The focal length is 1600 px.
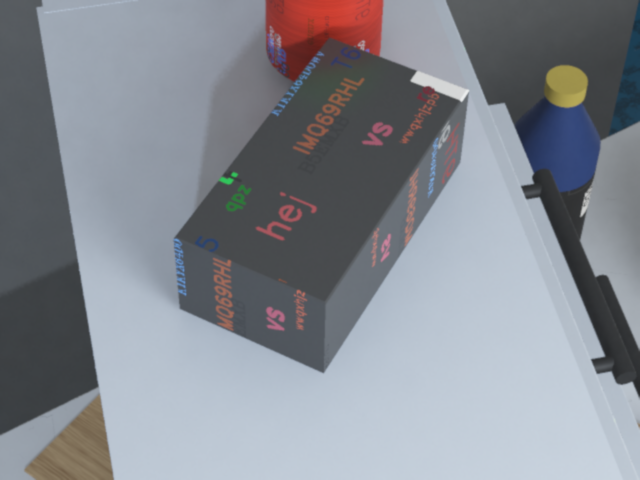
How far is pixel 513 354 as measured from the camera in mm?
722

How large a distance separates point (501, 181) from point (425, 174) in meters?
0.062

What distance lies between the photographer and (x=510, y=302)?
0.740 meters

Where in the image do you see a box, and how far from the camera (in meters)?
[321, 203], 0.708 meters

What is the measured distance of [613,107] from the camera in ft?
6.294

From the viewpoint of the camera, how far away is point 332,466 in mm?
683

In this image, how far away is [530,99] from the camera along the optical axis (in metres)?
1.803

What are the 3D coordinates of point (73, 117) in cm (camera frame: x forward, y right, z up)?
(81.1, -12.5, 6.2)

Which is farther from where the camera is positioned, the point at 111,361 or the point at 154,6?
the point at 154,6

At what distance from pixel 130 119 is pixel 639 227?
0.648 m

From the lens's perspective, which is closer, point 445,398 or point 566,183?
point 445,398

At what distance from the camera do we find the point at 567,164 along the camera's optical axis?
1.183 metres

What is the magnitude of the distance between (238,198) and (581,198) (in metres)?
0.562

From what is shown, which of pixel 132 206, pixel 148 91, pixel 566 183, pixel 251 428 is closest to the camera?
pixel 251 428

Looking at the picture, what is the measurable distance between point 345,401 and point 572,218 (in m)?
0.566

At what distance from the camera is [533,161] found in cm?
118.7

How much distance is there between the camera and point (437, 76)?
2.735 feet

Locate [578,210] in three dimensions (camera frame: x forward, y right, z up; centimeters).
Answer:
(123.0, 19.9, 2.3)
